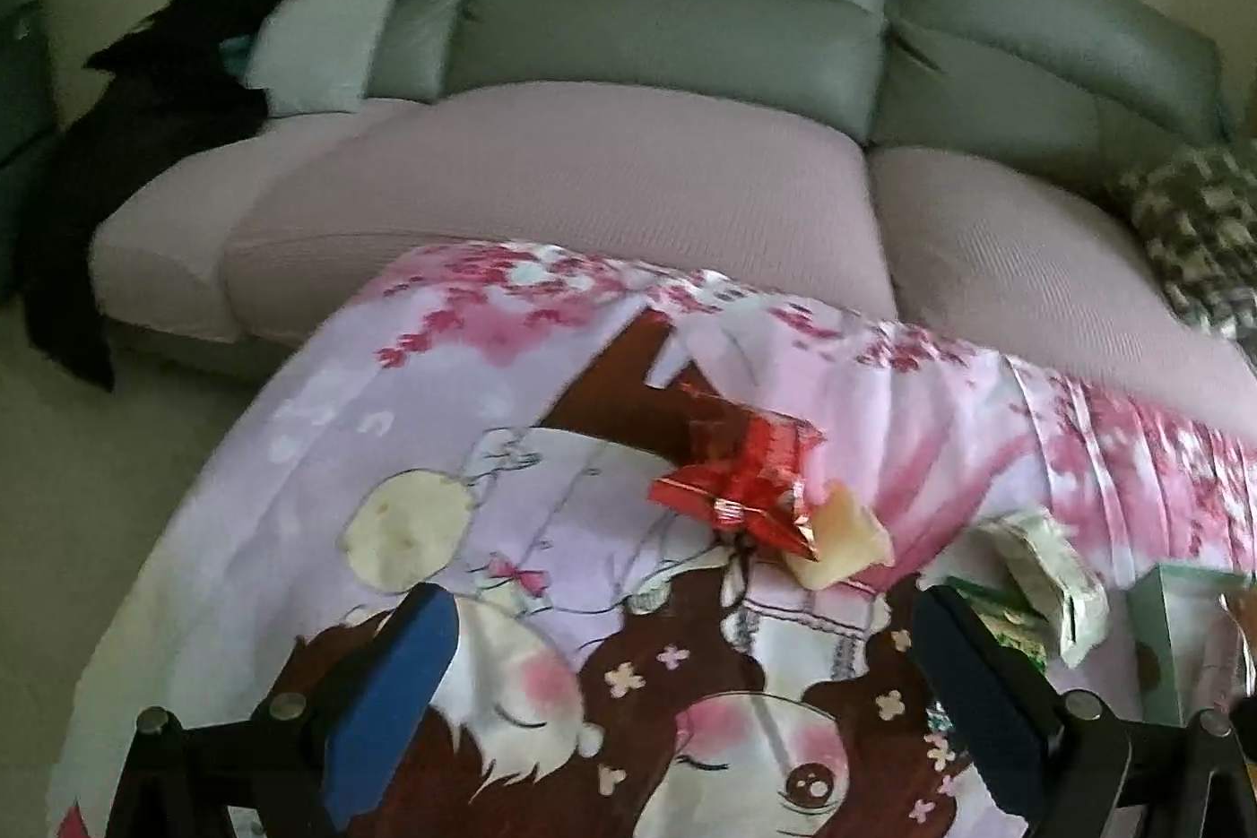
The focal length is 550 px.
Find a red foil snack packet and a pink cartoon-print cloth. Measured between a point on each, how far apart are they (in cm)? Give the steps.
Red foil snack packet: at (740, 482), depth ≈ 21.1 cm
Pink cartoon-print cloth: at (745, 830), depth ≈ 16.3 cm
Gap across the image ≈ 12.6 cm
Depth gap = 21.1 - 16.3 = 4.8 cm
Distance = √(gap across the image² + depth gap²) = √(12.6² + 4.8²) = 13.5 cm
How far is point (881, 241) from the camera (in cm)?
55.2
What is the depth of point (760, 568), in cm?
23.6
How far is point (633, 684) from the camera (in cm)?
19.8
